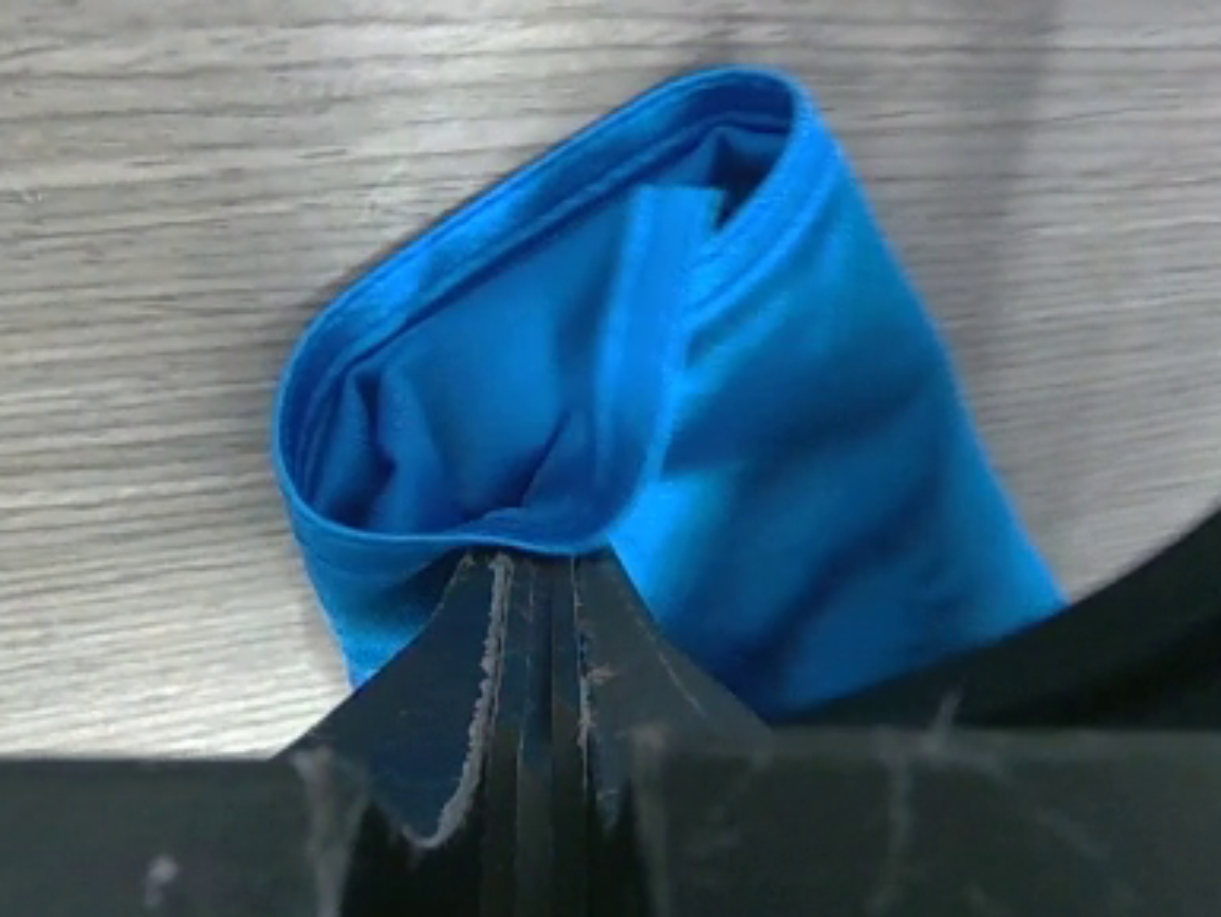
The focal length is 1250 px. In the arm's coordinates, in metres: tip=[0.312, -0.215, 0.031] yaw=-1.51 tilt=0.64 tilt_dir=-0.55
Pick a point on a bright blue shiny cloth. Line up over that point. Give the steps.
Bright blue shiny cloth: pixel (658, 353)
Going straight down, the gripper lands at: (495, 495)
Offset right in the picture: about 0.016 m
Offset up in the picture: about 0.022 m
Picture right, in the arm's axes = (cos(yaw), sin(yaw)) = (cos(-1.51), sin(-1.51)) = (0.061, -0.998)
Picture up, in the arm's axes = (-sin(yaw), cos(yaw)) = (0.998, 0.061)
Move = offset right * picture right + offset up * picture up = 0.016 * (0.061, -0.998) + 0.022 * (0.998, 0.061) = (0.023, -0.015) m
Goal = tip + move = (0.312, -0.215) + (0.023, -0.015) = (0.335, -0.230) m
Distance to move = sqrt(0.023^2 + (-0.015)^2) = 0.027 m
Lined up to begin with (within 0.02 m)? 0.027 >= 0.02, so no
